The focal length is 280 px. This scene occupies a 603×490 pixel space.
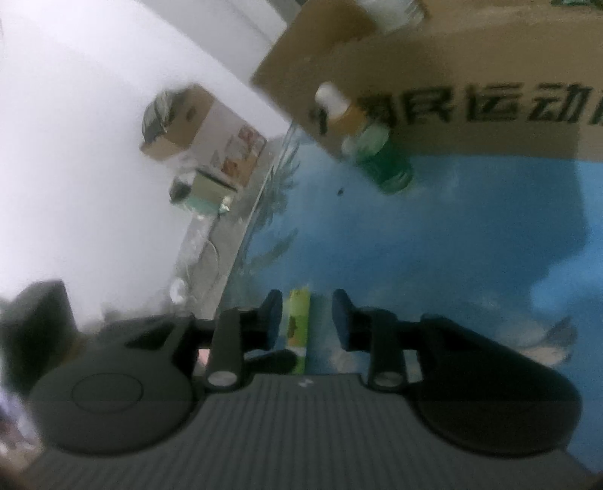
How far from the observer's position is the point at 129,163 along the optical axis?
1.34 m

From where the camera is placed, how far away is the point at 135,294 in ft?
4.86

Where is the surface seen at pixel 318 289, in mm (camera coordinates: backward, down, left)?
(-232, 44, -10)

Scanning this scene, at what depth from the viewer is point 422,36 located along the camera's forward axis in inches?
4.08

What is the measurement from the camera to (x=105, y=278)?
4.373ft

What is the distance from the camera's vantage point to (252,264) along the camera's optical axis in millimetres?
303

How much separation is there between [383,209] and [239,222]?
1230 mm

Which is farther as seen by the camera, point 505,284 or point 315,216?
point 315,216

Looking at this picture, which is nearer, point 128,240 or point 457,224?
point 457,224

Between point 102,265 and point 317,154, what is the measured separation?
1583mm

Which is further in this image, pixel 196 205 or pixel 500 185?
pixel 196 205

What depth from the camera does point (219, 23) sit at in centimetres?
88.1

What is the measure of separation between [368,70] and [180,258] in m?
1.72

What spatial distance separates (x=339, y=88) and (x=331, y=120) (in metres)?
0.03

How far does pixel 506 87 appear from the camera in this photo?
0.10 metres

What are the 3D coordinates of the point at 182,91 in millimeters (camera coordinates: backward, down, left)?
(-1146, -704, 601)

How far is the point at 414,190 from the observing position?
0.20 metres

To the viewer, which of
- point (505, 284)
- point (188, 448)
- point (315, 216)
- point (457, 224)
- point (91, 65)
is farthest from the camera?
point (91, 65)

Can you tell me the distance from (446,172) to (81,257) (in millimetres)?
1714

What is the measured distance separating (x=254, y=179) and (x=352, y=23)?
1209mm

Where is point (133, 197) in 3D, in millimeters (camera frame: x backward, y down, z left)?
(-1405, -224, 997)

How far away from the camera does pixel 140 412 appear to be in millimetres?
42

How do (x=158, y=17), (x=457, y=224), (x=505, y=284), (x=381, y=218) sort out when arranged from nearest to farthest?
(x=505, y=284), (x=457, y=224), (x=381, y=218), (x=158, y=17)
